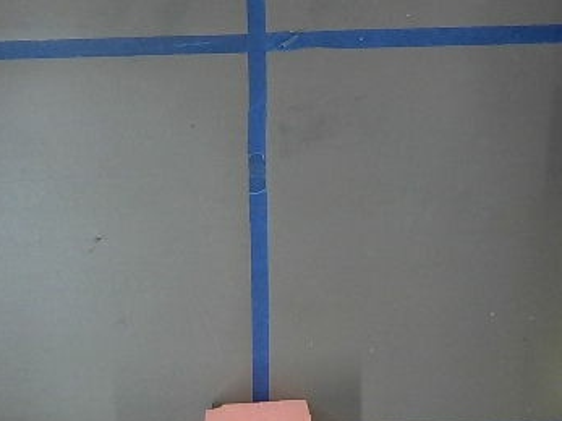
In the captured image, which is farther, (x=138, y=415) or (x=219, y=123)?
(x=138, y=415)

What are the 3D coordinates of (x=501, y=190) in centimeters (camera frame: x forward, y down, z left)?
(43.7, -1.2, -12.4)

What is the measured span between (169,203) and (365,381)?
0.525ft

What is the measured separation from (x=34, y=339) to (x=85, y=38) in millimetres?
180

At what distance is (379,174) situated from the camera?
0.430 m

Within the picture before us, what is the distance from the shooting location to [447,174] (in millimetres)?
433

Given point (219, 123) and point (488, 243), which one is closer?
point (219, 123)

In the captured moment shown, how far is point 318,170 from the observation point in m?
0.427

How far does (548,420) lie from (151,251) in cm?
26.2

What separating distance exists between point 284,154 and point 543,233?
156 mm

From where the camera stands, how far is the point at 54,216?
42.4 centimetres

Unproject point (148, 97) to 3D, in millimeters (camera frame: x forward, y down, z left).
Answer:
(411, -62, 73)

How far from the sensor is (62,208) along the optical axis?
42.3cm

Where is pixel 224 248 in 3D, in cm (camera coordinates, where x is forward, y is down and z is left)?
(43.5, 2.2, 3.3)

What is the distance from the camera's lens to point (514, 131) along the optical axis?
429 mm

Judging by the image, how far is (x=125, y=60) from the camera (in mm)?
405

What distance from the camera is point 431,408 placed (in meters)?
0.467

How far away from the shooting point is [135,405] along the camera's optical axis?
455 millimetres

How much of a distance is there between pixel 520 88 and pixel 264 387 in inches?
8.94

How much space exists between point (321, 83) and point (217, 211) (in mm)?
92
